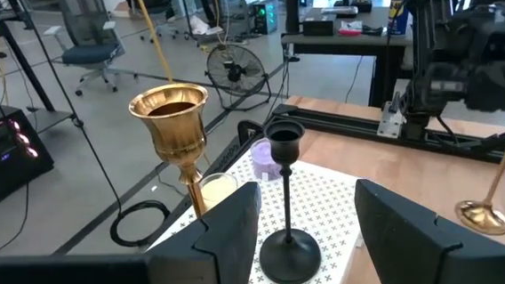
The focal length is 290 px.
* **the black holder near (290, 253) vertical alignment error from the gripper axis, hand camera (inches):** down: 6.4
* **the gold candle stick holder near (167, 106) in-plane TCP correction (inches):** left: 2.3, up: 1.0
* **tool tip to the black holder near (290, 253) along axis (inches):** 5.9
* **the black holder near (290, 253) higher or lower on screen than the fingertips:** lower
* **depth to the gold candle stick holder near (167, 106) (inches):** 4.9
